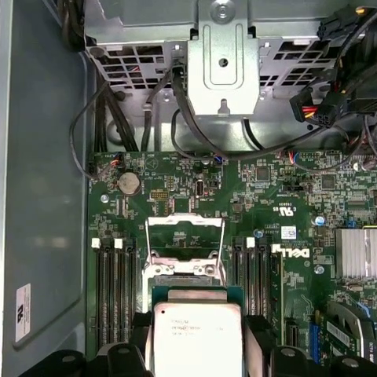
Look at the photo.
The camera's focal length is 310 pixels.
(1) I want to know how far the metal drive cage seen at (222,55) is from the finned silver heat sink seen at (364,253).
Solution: 0.203 m.
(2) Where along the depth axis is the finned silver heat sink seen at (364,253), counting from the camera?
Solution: 0.274 m.
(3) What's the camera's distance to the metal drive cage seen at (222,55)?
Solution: 0.213 m.
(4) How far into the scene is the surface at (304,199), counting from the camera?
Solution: 0.289 m.
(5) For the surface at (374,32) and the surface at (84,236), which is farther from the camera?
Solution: The surface at (84,236).
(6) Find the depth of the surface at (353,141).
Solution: 0.288 m.
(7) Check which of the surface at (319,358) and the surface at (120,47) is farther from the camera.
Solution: The surface at (319,358).
